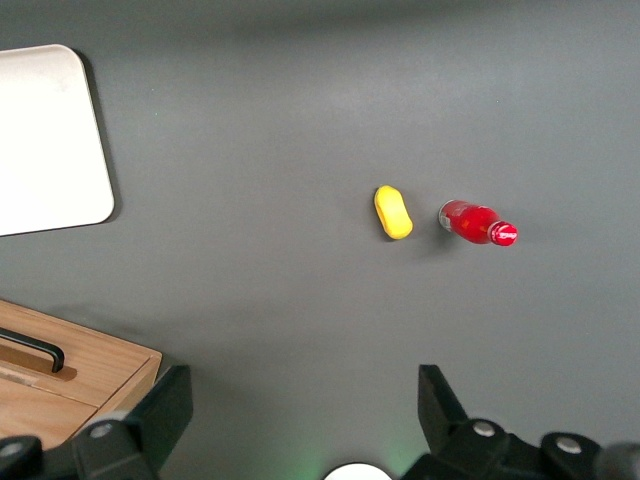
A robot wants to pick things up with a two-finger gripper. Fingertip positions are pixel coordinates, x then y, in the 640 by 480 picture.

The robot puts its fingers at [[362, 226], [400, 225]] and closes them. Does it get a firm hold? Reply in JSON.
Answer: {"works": false, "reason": "finger_hits_object"}

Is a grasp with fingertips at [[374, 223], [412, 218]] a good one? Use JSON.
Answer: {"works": true}

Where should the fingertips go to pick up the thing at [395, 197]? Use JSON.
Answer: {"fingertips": [[372, 219], [408, 204]]}

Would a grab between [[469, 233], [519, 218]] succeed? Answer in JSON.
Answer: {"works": true}

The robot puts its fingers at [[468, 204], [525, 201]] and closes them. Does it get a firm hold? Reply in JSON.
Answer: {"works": false, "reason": "misses"}

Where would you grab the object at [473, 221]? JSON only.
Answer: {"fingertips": [[498, 207], [504, 253]]}

